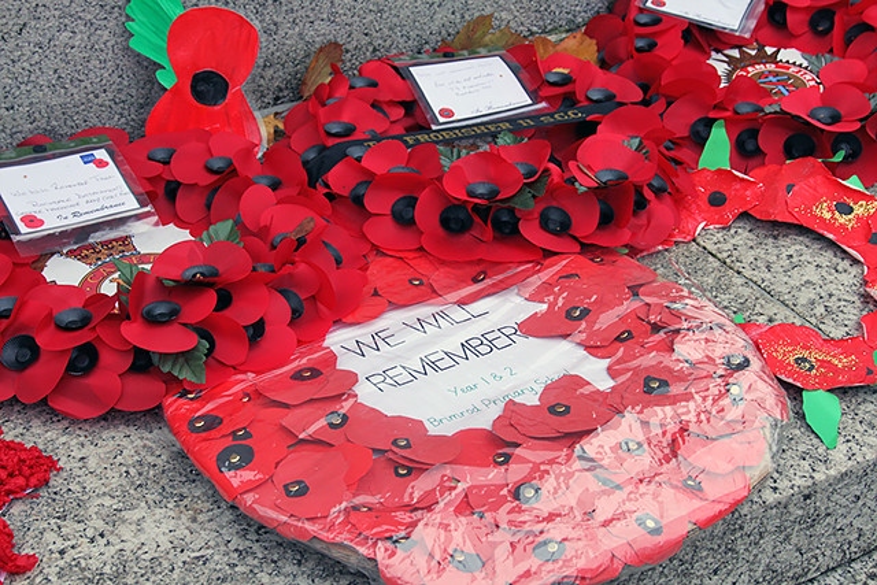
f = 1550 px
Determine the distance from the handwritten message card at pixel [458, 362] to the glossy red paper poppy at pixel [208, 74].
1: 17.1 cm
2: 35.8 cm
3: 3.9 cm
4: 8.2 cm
2
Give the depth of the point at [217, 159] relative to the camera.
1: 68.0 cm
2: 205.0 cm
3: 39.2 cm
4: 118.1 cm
4
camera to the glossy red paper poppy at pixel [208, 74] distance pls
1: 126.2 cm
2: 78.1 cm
1
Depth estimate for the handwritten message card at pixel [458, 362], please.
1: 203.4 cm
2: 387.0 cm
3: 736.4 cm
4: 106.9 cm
4
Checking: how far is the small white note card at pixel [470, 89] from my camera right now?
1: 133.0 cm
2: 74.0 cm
1
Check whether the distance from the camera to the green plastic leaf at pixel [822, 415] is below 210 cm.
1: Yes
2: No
1
